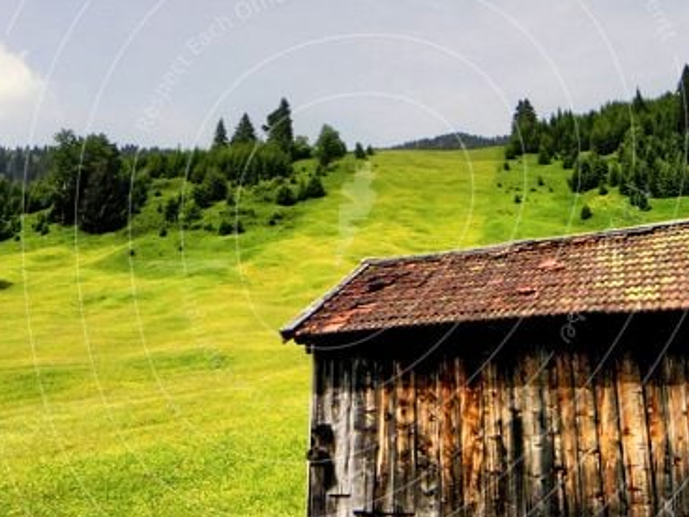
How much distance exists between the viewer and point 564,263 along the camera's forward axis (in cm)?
1517

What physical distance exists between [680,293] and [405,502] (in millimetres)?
5897

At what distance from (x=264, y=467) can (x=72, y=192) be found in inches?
2087

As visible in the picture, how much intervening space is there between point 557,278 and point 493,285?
3.91 feet

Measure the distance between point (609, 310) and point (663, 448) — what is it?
2283 millimetres

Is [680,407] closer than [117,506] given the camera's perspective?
Yes

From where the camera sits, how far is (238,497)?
25.2 meters

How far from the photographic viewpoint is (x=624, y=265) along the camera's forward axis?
14229mm

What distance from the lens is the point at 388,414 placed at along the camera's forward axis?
47.7 ft

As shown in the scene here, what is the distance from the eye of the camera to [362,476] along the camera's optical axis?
14.5 metres

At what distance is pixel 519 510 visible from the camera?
43.1 feet

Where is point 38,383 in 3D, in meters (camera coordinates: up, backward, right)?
(-7.45, -47.71, -18.26)

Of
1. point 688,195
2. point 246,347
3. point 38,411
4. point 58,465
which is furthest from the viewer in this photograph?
point 688,195

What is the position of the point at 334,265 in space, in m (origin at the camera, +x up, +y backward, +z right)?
(-0.59, -68.70, -0.87)

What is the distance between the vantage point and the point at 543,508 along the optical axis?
1295 centimetres

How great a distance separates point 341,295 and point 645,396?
644 cm

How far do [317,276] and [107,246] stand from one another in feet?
84.2

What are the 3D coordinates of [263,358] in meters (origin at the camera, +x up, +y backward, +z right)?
(-6.35, -50.35, -5.14)

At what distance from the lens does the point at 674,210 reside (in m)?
65.0

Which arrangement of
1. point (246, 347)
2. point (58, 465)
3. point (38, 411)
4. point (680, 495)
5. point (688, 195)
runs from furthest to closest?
point (688, 195), point (246, 347), point (38, 411), point (58, 465), point (680, 495)

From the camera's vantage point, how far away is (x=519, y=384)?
44.4 ft

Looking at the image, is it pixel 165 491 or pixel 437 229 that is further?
pixel 437 229

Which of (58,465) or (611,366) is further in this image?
(58,465)
